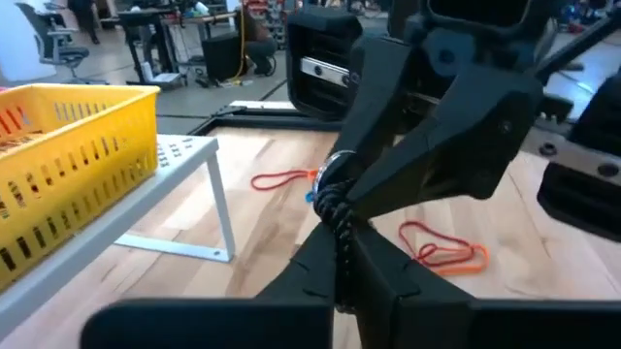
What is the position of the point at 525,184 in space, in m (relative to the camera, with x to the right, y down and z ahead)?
(0.294, 0.010, 0.432)

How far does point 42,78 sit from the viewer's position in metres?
4.142

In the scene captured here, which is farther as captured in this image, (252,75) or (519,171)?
(252,75)

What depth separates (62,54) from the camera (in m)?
4.177

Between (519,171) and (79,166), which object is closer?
(79,166)

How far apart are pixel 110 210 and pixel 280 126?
0.488 metres

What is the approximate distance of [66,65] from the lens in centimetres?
424.3

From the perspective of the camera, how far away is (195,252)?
1.141ft

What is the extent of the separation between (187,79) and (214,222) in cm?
469.9

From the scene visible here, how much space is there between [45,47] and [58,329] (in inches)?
209.82

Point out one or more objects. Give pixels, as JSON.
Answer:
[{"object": "small black ring", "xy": [334, 198]}]

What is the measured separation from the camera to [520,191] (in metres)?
0.419

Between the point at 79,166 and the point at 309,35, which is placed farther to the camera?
the point at 309,35

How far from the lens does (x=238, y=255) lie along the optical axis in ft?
1.122

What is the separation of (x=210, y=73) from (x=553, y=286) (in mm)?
4507

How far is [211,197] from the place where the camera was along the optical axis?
0.445 meters

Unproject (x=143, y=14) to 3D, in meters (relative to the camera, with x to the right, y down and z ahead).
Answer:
(-2.144, -2.063, 3.918)

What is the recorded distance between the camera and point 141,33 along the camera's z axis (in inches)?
164.78
